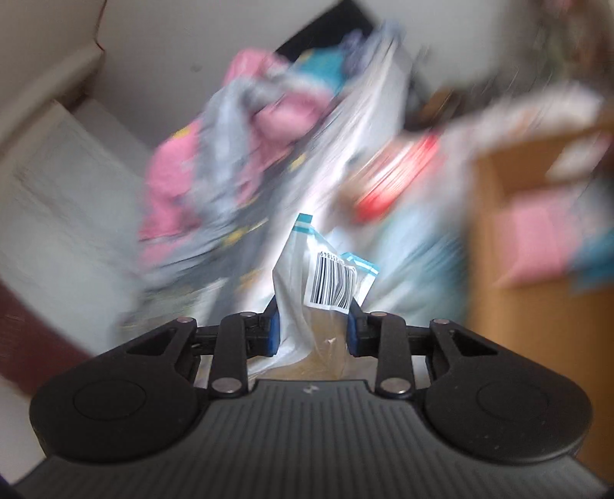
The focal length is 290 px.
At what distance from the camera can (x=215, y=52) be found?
1.96m

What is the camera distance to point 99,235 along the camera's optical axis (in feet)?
7.40

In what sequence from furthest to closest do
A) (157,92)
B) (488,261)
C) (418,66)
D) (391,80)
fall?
(157,92)
(418,66)
(391,80)
(488,261)

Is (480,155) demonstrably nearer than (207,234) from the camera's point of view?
Yes

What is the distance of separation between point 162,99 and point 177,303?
8.939 feet

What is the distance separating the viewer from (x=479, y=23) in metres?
1.13

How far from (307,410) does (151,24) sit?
302.7cm

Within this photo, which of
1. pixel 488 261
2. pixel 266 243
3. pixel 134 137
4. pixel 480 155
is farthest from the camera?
pixel 134 137

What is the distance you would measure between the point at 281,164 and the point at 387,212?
0.67 m

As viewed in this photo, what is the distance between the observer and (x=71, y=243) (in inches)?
80.07

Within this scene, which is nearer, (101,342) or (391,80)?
(391,80)

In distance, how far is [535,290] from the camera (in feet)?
0.81

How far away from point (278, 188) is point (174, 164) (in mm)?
641

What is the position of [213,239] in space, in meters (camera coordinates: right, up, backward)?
(-0.378, -0.016, -1.050)

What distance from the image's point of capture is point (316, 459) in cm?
3.9

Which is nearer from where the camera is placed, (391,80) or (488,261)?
(488,261)

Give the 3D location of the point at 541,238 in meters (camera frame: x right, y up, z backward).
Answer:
(0.259, -0.003, -0.248)

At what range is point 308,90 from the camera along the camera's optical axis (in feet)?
3.38

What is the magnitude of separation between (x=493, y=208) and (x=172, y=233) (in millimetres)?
1404

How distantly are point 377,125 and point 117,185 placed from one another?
272.9 centimetres

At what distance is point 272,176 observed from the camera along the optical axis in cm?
106.9

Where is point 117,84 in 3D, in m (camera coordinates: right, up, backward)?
(-2.300, 1.781, -2.455)

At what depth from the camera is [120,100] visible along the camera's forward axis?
2652mm
